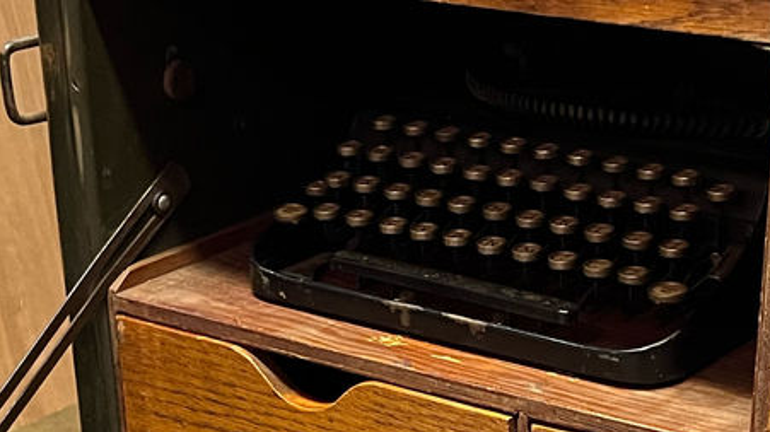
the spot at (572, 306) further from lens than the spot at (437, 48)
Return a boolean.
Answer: False
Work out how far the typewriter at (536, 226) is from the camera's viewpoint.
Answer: 4.7 ft.
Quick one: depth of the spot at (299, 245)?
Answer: 5.0 ft.
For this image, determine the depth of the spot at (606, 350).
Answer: 4.5 ft.
